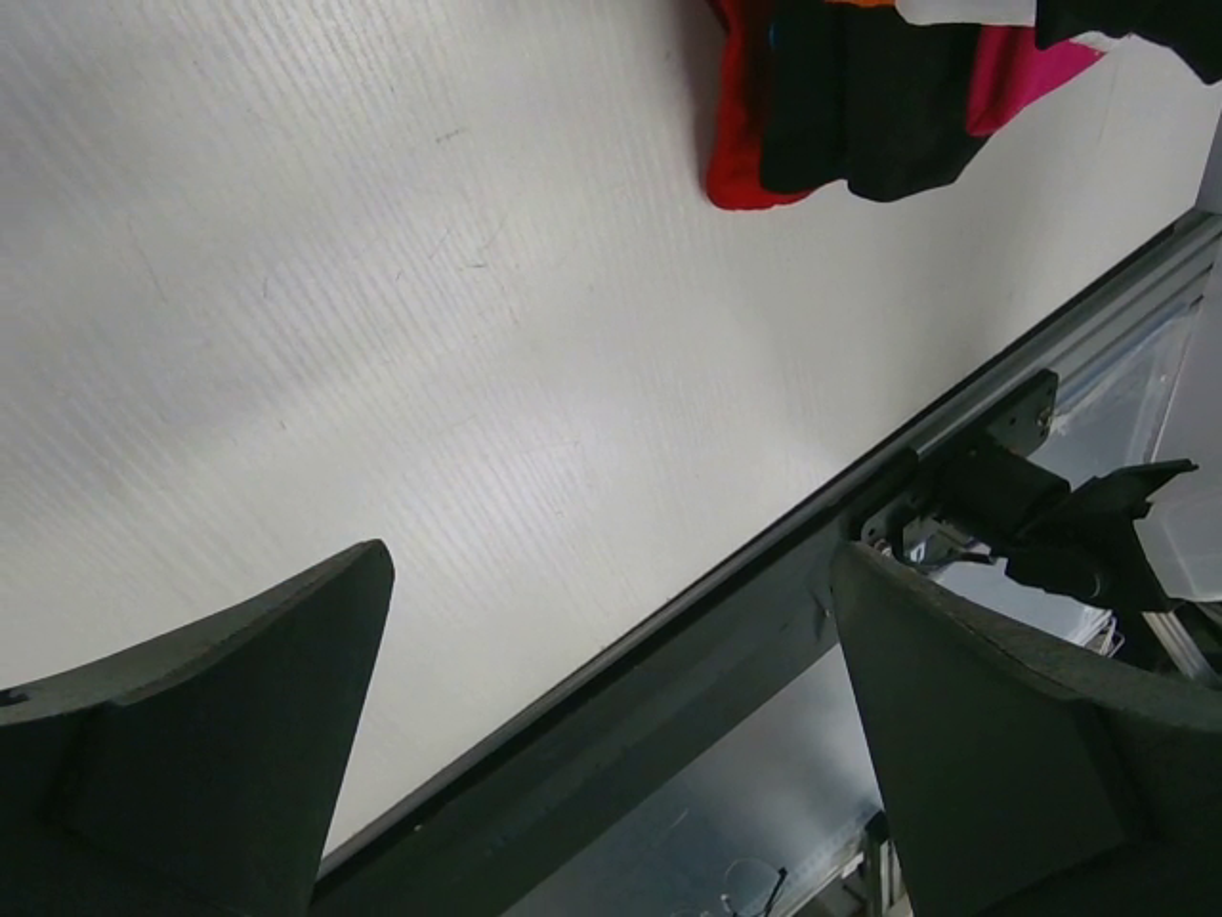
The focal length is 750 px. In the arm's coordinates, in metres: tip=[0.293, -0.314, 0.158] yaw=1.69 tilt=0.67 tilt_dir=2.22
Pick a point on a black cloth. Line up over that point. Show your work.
Black cloth: pixel (867, 109)
Spot straight below the gripper: (370, 334)
Gap right in the picture ≈ 0.143 m
Gap up in the picture ≈ 0.064 m
Picture right, in the arm's axes = (cos(yaw), sin(yaw)) = (cos(1.69), sin(1.69)) = (-0.119, 0.993)
Picture up, in the arm's axes = (-sin(yaw), cos(yaw)) = (-0.993, -0.119)
Move = gap right × picture right + gap up × picture up = 0.143 × (-0.119, 0.993) + 0.064 × (-0.993, -0.119) = (-0.081, 0.134) m
New position = tip + move = (0.293, -0.314) + (-0.081, 0.134) = (0.212, -0.180) m
Distance to move = √((-0.081)² + 0.134²) = 0.157 m
Lined up already (within 0.02 m)? 0.157 ≥ 0.02, so no
